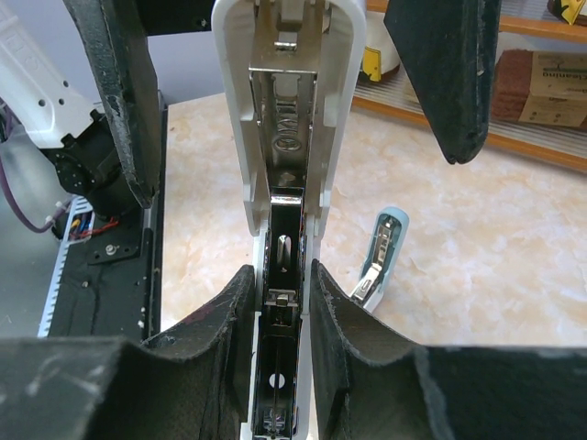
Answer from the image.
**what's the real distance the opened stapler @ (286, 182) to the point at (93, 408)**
9.5 cm

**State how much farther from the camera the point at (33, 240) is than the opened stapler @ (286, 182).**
39.8 cm

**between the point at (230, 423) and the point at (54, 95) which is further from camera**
the point at (54, 95)

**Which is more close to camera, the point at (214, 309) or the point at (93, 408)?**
the point at (93, 408)

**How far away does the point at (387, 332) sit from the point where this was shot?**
8.2 cm

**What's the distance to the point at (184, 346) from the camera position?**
6.9 cm

